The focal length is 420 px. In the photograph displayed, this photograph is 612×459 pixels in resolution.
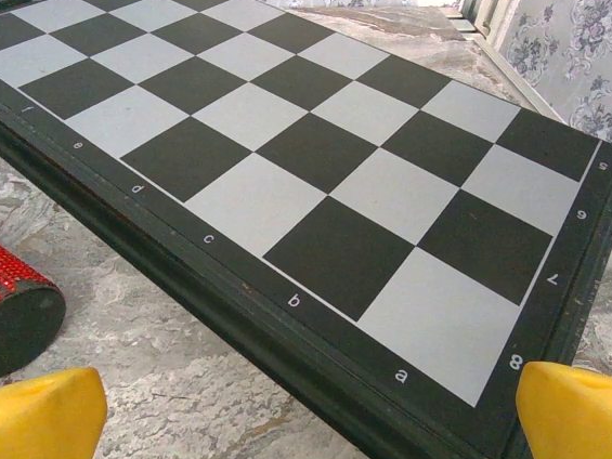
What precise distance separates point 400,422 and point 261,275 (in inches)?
2.43

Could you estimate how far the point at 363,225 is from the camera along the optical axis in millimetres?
159

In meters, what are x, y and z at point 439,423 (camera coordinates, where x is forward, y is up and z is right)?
(0.115, -0.053, 0.036)

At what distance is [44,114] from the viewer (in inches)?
7.54

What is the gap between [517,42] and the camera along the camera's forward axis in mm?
417

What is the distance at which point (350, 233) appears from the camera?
0.513 feet

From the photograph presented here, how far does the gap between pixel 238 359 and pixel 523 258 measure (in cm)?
11.4

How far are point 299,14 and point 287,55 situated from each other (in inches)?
6.23

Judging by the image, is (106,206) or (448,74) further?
(448,74)

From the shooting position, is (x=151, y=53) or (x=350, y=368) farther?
(x=151, y=53)

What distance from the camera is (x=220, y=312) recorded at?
0.16m

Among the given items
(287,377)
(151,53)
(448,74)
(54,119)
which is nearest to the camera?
(287,377)

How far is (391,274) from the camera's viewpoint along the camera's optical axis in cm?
14.6

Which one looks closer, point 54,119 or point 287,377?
point 287,377

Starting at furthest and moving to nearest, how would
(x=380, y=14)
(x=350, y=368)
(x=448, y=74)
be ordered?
1. (x=380, y=14)
2. (x=448, y=74)
3. (x=350, y=368)

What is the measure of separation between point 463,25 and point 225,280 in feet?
1.30

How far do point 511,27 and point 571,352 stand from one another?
40.2cm

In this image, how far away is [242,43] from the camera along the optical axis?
0.24 meters

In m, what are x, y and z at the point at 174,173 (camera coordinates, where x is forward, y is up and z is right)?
(0.171, 0.023, -0.053)

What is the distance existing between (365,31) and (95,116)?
0.25 meters

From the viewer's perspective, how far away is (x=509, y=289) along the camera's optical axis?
0.474ft

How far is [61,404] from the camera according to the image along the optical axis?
8.0 cm

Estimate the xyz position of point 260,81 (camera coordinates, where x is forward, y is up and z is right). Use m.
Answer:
(0.219, 0.077, -0.024)
